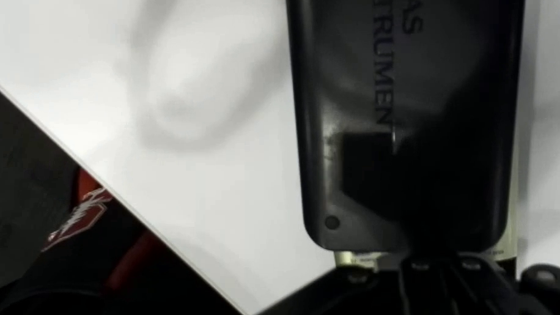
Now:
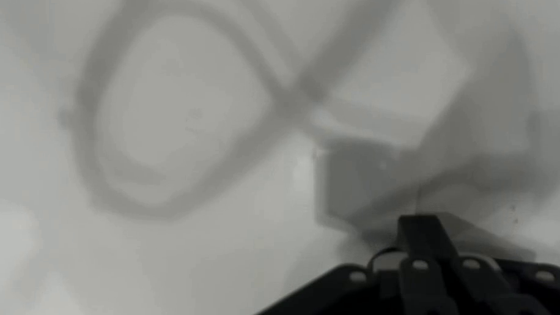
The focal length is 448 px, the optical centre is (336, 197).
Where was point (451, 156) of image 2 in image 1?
out of view
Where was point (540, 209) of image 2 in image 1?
out of view
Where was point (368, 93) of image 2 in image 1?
out of view
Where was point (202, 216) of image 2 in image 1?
out of view
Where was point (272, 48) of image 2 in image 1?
out of view
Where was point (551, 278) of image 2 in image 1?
on the gripper
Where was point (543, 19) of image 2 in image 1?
out of view
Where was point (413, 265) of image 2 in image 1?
on the gripper
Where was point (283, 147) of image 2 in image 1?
out of view
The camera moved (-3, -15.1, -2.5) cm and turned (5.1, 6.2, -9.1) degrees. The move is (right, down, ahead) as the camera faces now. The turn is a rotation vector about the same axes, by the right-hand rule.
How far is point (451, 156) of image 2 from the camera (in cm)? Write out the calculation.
Match in image 1: out of view, so can't triangulate
Depth by eye ≈ 16.8 cm
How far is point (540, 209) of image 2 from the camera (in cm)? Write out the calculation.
Match in image 1: out of view, so can't triangulate
Depth by eye ≈ 17.1 cm
